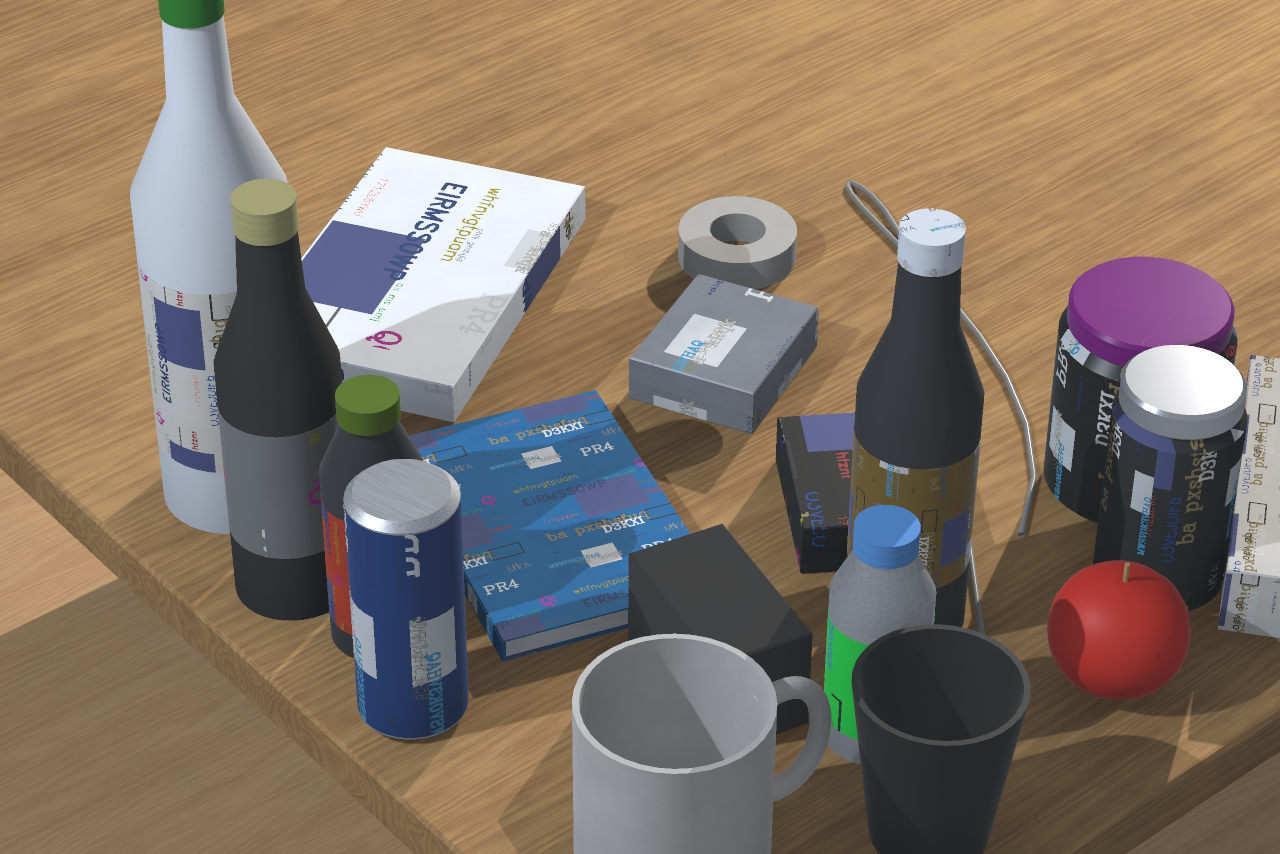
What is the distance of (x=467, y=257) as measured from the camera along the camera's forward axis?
1762 mm

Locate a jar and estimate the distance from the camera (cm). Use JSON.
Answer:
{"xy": [1174, 467], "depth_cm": 149.8}

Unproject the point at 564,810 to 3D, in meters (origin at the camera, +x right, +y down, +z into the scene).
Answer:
(-0.035, 0.177, 1.453)

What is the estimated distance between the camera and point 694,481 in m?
1.644

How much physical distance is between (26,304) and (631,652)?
53.3 cm

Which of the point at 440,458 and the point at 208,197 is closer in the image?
the point at 208,197

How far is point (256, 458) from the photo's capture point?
149.5 cm

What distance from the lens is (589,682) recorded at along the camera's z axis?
137.9 cm

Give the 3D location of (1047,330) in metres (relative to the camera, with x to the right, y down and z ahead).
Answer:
(0.227, -0.054, 1.751)

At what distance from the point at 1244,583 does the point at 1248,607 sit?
0.050 feet

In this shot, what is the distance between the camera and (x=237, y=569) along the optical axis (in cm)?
155.6

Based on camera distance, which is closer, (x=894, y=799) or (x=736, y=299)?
(x=894, y=799)

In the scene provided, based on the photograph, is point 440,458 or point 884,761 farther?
point 440,458

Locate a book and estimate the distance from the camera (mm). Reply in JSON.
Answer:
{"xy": [550, 519], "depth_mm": 1598}

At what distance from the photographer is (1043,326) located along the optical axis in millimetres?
1754

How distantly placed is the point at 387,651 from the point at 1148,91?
72.9cm

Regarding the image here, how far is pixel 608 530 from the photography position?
159.1cm

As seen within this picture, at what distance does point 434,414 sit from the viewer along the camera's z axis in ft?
5.522

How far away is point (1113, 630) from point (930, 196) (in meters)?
0.450
